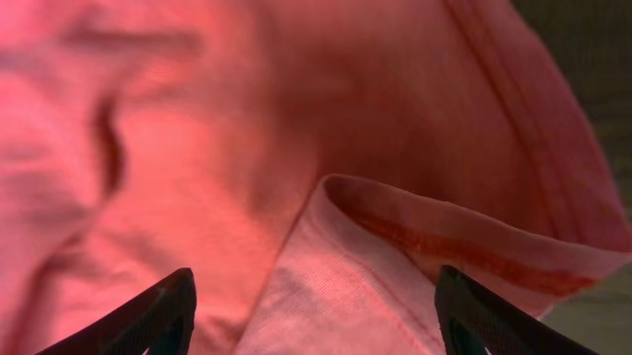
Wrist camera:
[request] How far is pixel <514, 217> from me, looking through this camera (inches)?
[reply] 4.4 in
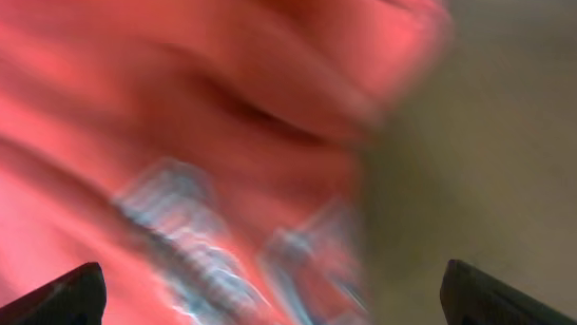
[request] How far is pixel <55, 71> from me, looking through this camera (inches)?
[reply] 6.9 in
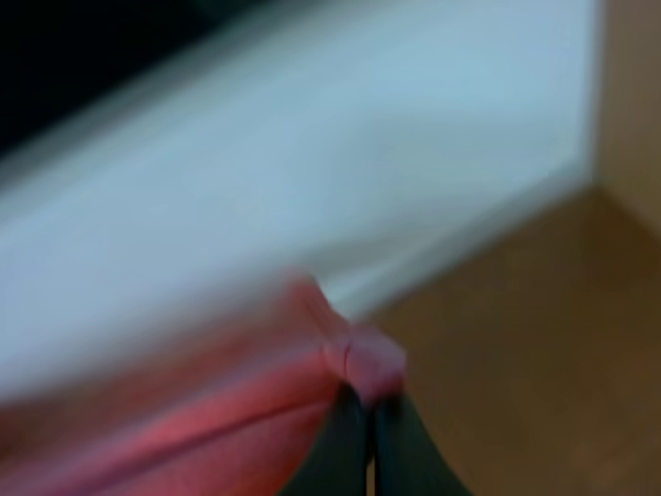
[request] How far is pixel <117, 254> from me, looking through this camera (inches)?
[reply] 17.2 in
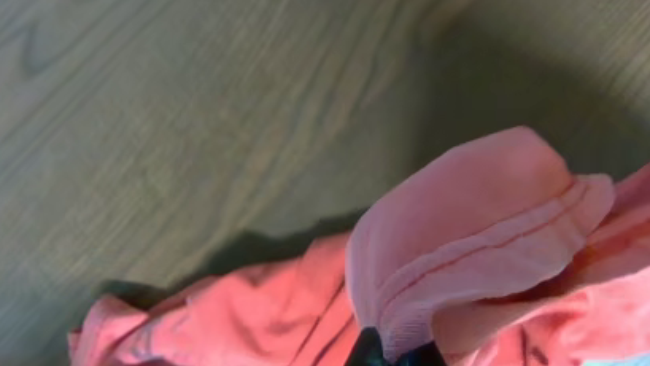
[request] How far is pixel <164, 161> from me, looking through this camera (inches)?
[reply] 18.7 in
